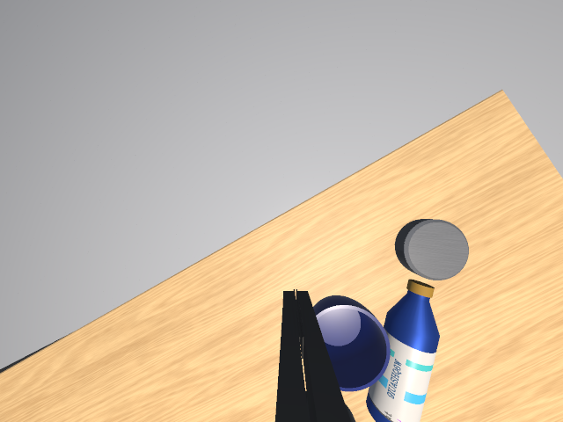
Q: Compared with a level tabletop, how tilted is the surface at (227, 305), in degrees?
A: 0 degrees
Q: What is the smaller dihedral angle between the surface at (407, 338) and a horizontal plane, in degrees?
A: 33 degrees
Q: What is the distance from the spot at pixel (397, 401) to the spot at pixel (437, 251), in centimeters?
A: 20 centimetres
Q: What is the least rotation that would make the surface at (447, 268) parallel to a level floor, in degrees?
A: 0 degrees
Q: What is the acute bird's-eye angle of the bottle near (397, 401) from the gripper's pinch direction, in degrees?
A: 76 degrees
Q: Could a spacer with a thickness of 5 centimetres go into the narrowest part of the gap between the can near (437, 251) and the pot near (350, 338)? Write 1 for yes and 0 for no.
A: 1
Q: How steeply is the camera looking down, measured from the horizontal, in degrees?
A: 85 degrees
